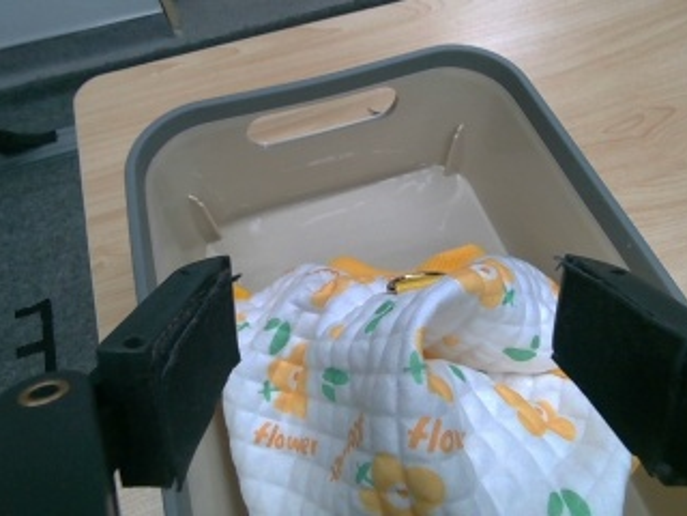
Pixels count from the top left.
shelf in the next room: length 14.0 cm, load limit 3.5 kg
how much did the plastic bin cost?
i can't tell the price of the bin from a photo.
Out of pixel (329, 39) and pixel (351, 413), which one is the farther away?
pixel (329, 39)
Tell me if pixel (576, 48) is nearer to the camera than 50 cm.
Yep
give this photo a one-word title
laundry
Estimate how far from the lens pixel (443, 325) is. Give it in centimeters. Number only.
16.2
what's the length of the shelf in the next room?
the shelf in the next room is 14.0 cm long.
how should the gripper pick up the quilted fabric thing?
pinch a raised fold gently, then lift slowly
what is distance of the cloth at (408, 409) to the camera
Give it in centimeters. Number only.
12.5
